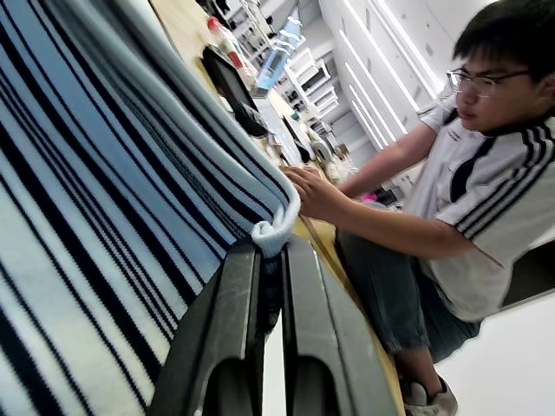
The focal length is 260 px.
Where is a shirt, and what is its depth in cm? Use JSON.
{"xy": [486, 184], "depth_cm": 58.0}
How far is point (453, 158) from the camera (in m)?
0.686
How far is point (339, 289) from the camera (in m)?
0.067
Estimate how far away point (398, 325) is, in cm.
59.8
